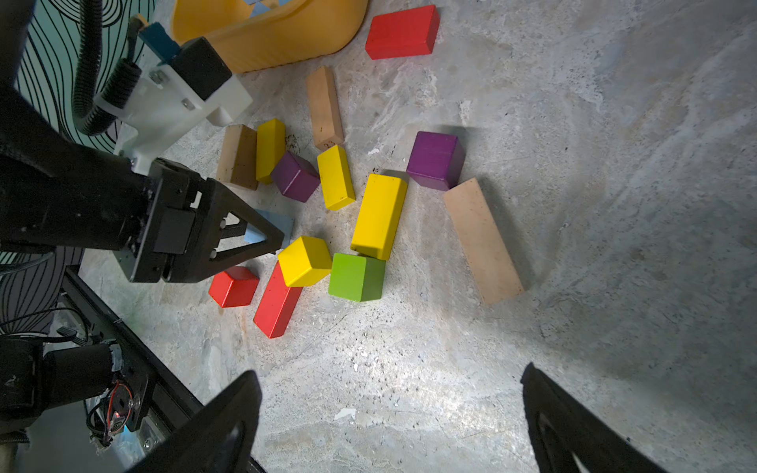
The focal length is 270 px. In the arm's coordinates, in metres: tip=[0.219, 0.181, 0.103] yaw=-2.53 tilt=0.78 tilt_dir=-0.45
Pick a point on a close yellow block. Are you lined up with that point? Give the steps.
Close yellow block: at (374, 233)
Spot straight below the gripper: (450, 339)
Offset right in the image: about -0.051 m
Offset up in the image: about 0.072 m
Image right, in the arm's axes = (cos(yaw), sin(yaw)) = (cos(-2.53), sin(-2.53)) = (-0.819, -0.574)
Image up, in the arm's axes = (-sin(yaw), cos(yaw)) = (0.574, -0.819)
Move = offset right * image right + offset up * image up = -0.051 * (-0.819, -0.574) + 0.072 * (0.574, -0.819) = (0.083, -0.030) m
Goal = tip + move = (0.219, 0.181) + (0.083, -0.030) = (0.302, 0.151) m
Distance to move = sqrt(0.083^2 + (-0.030)^2) = 0.088 m
Lined up (within 0.02 m)? 0.088 >= 0.02, so no
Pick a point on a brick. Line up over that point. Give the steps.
Brick: at (495, 274)
Spot straight below the gripper: (450, 339)
Offset right in the image: about 0.034 m
Offset up in the image: about 0.041 m
Image right, in the arm's axes = (cos(yaw), sin(yaw)) = (cos(-2.53), sin(-2.53)) = (-0.819, -0.574)
Image up, in the arm's axes = (-sin(yaw), cos(yaw)) = (0.574, -0.819)
Move = offset right * image right + offset up * image up = 0.034 * (-0.819, -0.574) + 0.041 * (0.574, -0.819) = (-0.004, -0.053) m
Goal = tip + move = (0.219, 0.181) + (-0.004, -0.053) = (0.215, 0.128) m
Distance to move = sqrt((-0.004)^2 + (-0.053)^2) = 0.053 m
Lined up before moving (within 0.02 m)? 0.053 >= 0.02, so no
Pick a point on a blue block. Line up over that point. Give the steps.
Blue block: at (282, 222)
Spot straight below the gripper: (450, 339)
Offset right in the image: about -0.161 m
Offset up in the image: about 0.094 m
Image right, in the arm's axes = (cos(yaw), sin(yaw)) = (cos(-2.53), sin(-2.53)) = (-0.819, -0.574)
Image up, in the arm's axes = (-sin(yaw), cos(yaw)) = (0.574, -0.819)
Move = offset right * image right + offset up * image up = -0.161 * (-0.819, -0.574) + 0.094 * (0.574, -0.819) = (0.186, 0.015) m
Goal = tip + move = (0.219, 0.181) + (0.186, 0.015) = (0.405, 0.196) m
Distance to move = sqrt(0.186^2 + 0.015^2) = 0.187 m
Lined up before moving (within 0.02 m)? 0.187 >= 0.02, so no
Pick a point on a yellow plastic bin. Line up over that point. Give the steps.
Yellow plastic bin: at (303, 30)
Spot straight below the gripper: (450, 339)
Offset right in the image: about -0.111 m
Offset up in the image: about 0.248 m
Image right, in the arm's axes = (cos(yaw), sin(yaw)) = (cos(-2.53), sin(-2.53)) = (-0.819, -0.574)
Image up, in the arm's axes = (-sin(yaw), cos(yaw)) = (0.574, -0.819)
Move = offset right * image right + offset up * image up = -0.111 * (-0.819, -0.574) + 0.248 * (0.574, -0.819) = (0.233, -0.139) m
Goal = tip + move = (0.219, 0.181) + (0.233, -0.139) = (0.452, 0.042) m
Distance to move = sqrt(0.233^2 + (-0.139)^2) = 0.271 m
Lined up before moving (within 0.02 m)? 0.271 >= 0.02, so no
